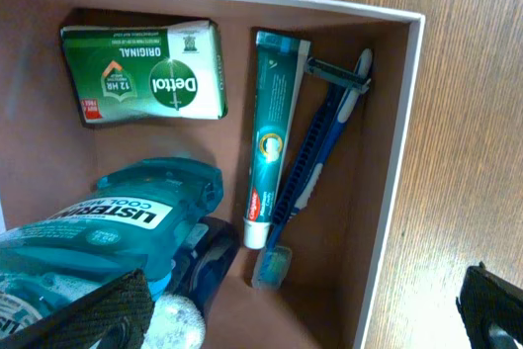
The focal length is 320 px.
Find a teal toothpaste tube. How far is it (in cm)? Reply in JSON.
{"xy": [282, 50], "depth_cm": 20.1}
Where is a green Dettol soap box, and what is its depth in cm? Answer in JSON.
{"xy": [145, 70], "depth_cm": 18.6}
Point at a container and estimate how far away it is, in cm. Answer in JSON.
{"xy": [53, 155], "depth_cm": 19.0}
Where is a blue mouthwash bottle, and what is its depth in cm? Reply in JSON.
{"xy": [120, 233], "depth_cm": 13.0}
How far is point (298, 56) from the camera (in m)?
0.20
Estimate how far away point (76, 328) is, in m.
0.07
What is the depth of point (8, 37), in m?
0.15
